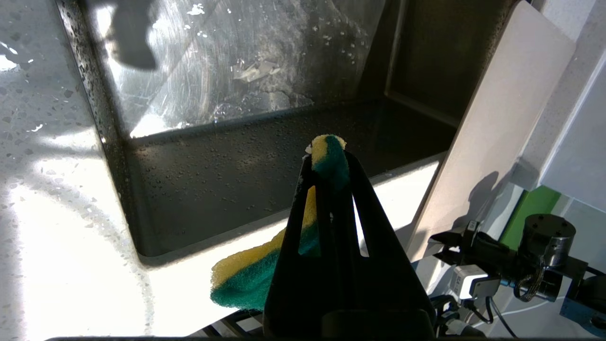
Is there a sponge in this image?
Yes.
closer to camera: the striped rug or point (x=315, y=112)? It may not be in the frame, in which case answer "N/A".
N/A
